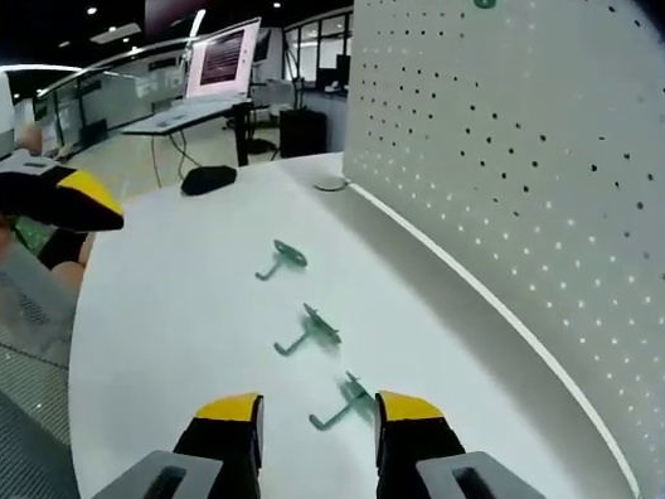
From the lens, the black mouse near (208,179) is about 39.7 centimeters away.
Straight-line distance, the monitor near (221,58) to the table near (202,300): 71.0 centimeters.
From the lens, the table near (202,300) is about 22.6 centimeters away.
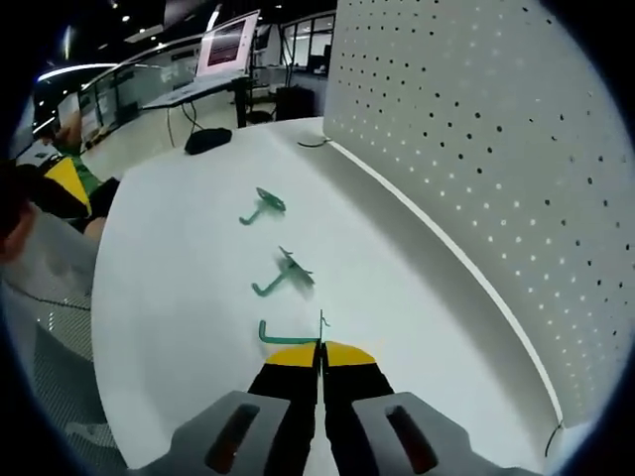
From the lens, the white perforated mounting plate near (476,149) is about 14.8 centimeters away.
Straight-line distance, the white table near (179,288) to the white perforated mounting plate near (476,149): 31.5 centimeters.
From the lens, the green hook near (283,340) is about 14.5 centimeters away.
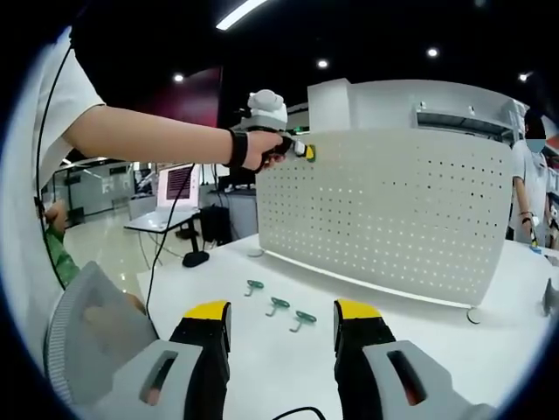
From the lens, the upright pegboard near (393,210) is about 33.8 centimeters away.
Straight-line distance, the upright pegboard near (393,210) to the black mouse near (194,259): 56.8 centimeters.
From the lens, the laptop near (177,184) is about 81.5 centimeters away.
